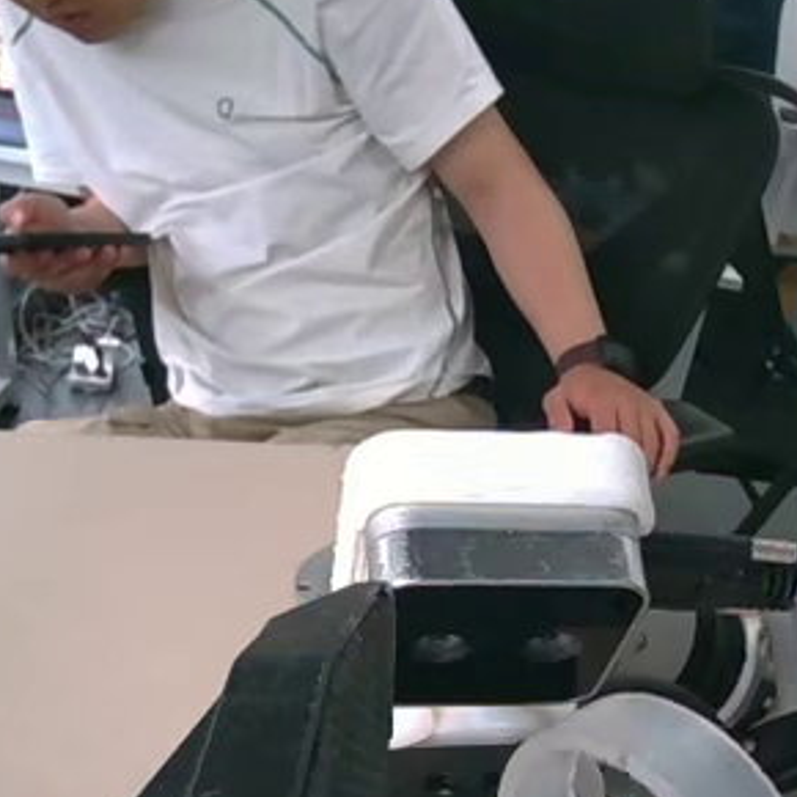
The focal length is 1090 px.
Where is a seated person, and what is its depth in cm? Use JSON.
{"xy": [254, 155], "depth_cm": 98.9}
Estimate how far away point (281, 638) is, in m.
0.083
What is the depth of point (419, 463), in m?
0.151
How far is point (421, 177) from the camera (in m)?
1.040
